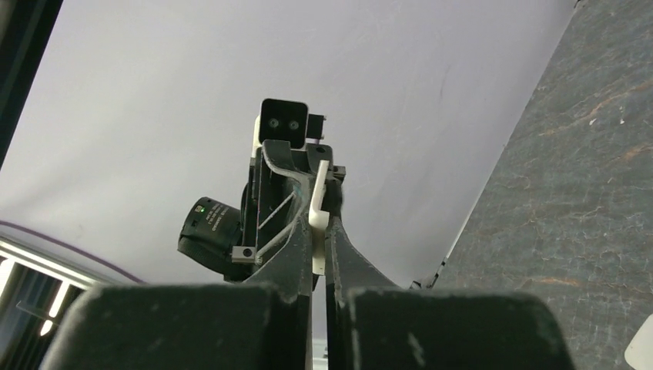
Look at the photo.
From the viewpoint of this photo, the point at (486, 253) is 0.565m away.
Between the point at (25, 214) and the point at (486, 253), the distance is 0.938m.
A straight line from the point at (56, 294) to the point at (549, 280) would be 4.124m long.
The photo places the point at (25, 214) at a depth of 0.716m.
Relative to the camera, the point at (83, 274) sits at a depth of 0.722m.
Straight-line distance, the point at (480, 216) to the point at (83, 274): 0.840m.
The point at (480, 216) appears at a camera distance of 0.631m.
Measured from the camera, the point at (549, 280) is 0.419m away.
